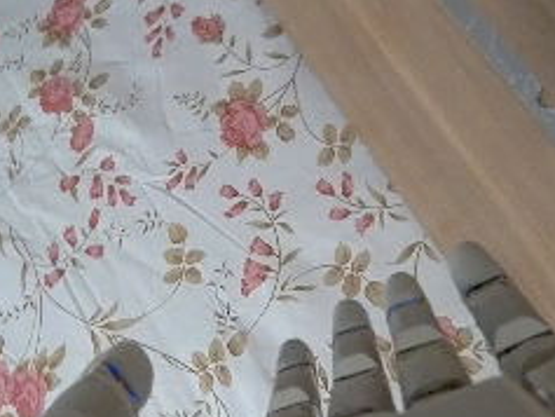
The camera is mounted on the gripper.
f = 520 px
Prompt: Checking: how far is the surface at (542, 71) from my camera right now, in centimetres? Digits only.
Response: 18.0

Prompt: Estimate the camera's range to the surface at (265, 92). Measure in centimetres. Digits only.
Response: 53.5

Prompt: Camera distance of the surface at (279, 277), in centimetres? Digits only.
Response: 49.2

